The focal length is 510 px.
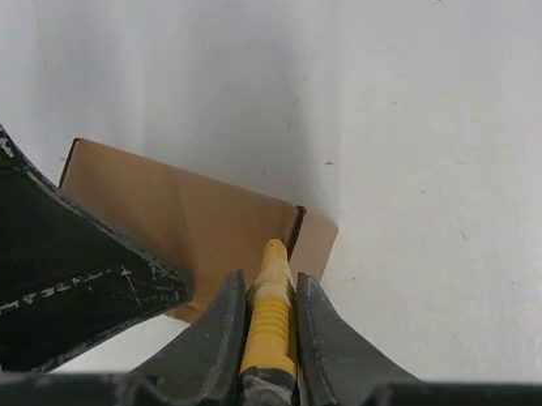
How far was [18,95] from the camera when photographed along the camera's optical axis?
0.372 metres

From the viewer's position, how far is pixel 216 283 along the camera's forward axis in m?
0.208

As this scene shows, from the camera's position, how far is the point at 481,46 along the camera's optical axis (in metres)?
0.290

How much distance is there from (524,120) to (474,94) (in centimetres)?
3.0

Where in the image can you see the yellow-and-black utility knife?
(268,311)

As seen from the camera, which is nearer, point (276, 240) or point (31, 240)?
point (31, 240)

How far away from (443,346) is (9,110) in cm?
33.3

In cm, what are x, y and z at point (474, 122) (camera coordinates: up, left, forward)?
(4.5, -11.4, 28.6)

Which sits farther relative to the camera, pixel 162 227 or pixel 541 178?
pixel 541 178

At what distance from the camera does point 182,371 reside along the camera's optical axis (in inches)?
3.14

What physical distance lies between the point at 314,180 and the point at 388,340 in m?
0.101

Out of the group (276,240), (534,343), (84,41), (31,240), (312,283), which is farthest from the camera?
(84,41)

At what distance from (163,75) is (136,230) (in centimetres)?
15.6

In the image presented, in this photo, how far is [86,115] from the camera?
0.354m

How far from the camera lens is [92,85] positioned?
0.356m

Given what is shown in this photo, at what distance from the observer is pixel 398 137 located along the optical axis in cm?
29.6

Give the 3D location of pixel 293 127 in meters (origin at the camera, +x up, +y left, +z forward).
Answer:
(0.046, -0.014, 0.314)

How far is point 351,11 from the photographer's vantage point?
1.029ft
